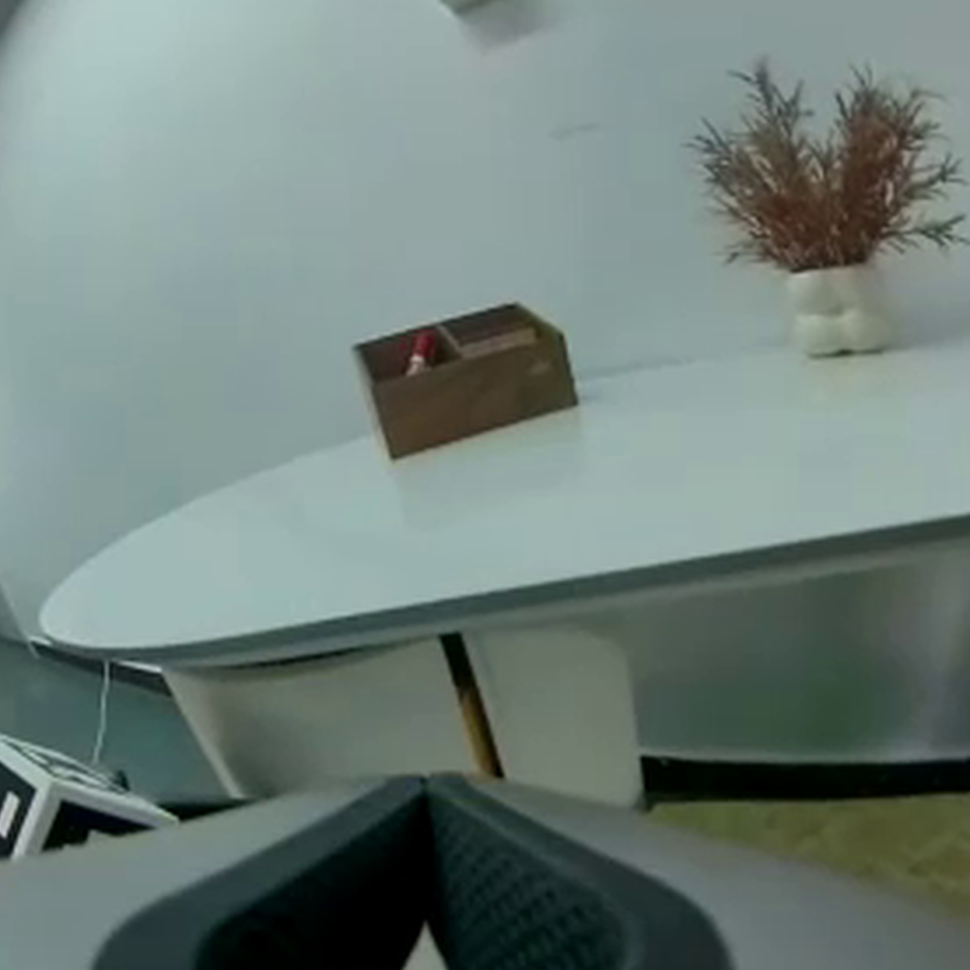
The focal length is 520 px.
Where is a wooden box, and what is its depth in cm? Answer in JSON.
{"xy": [470, 379], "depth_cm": 48.2}
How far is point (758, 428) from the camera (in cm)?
28.1
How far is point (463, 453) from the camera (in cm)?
43.5
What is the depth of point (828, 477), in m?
0.191
